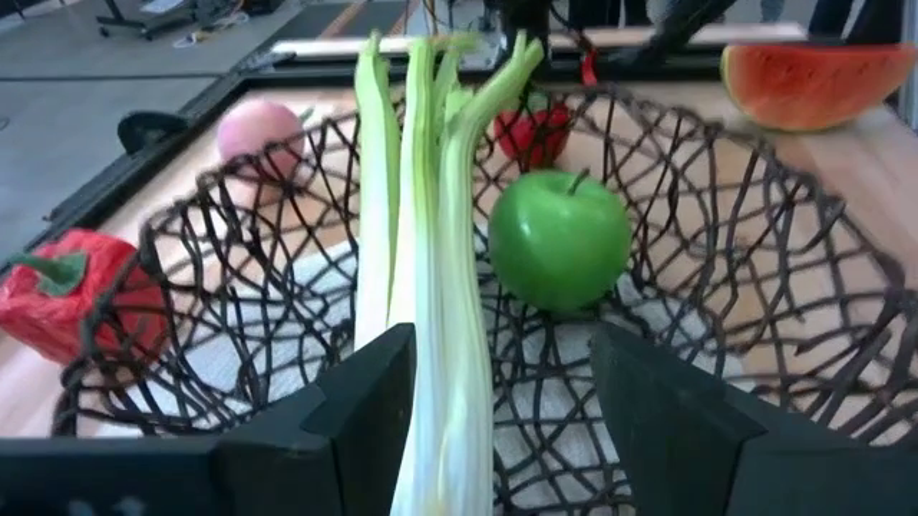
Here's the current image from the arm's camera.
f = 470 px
Horizontally, relative to the green apple, is the basket at (760, 288) left or right in the picture?
A. left
B. right
B
Is the green apple thinner than 0.06 meters across?
A. Yes
B. No
B
